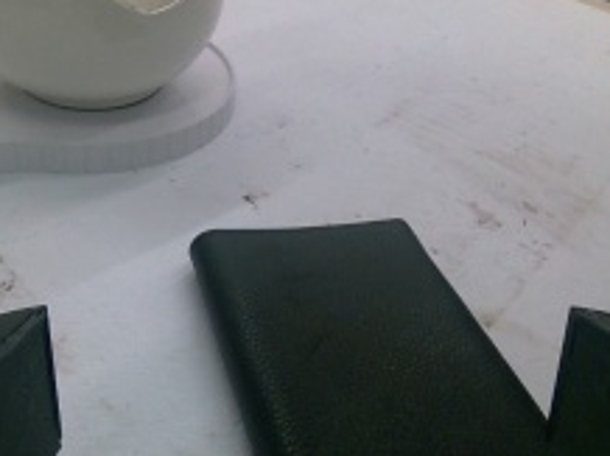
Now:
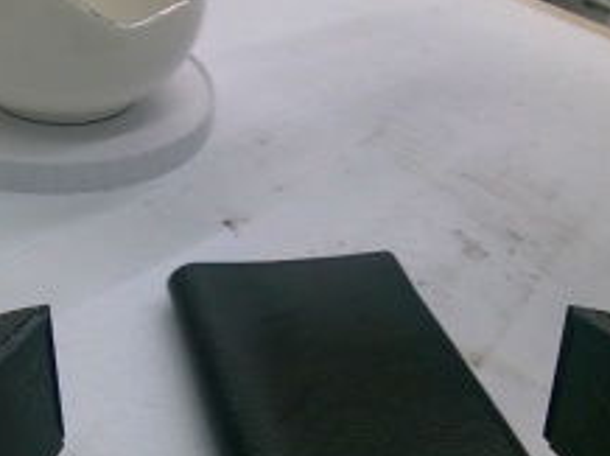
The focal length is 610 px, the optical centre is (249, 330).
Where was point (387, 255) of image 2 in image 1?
[401, 224]
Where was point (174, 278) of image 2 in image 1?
[196, 244]
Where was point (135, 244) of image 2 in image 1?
[160, 218]
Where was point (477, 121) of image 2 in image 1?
[494, 102]
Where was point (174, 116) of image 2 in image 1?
[197, 101]
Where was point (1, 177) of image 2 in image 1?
[35, 159]
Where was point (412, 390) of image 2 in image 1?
[421, 342]
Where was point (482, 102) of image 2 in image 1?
[500, 83]
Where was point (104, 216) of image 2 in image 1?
[131, 193]
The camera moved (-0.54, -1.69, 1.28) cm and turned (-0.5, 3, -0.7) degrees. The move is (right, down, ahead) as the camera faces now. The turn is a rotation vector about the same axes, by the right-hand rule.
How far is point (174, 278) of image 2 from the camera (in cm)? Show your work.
In image 1: (196, 244)
Lens distortion: small
Without the rotation = (196, 244) rotated by (0.5, -3, 0.7) degrees = (165, 237)
Parallax in y = 237 - 278 = -41 px
Pixels from centre = 237 - 330 = -93 px
Depth = (focal length * move down - pixels from centre * move ahead) / parallax = (610 * (-1.69) - (-93) * 1.28) / (-41) = (-1030.9 - (-119.04)) / (-41) = -911.86 / (-41) = 22.2 cm
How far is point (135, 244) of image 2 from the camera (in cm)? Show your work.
In image 1: (160, 218)
Lens distortion: small
Without the rotation = (160, 218) rotated by (0.5, -3, 0.7) degrees = (128, 210)
Parallax in y = 210 - 244 = -34 px
Pixels from centre = 210 - 330 = -120 px
Depth = (focal length * move down - pixels from centre * move ahead) / parallax = (610 * (-1.69) - (-120) * 1.28) / (-34) = (-1030.9 - (-153.6)) / (-34) = -877.3 / (-34) = 25.8 cm
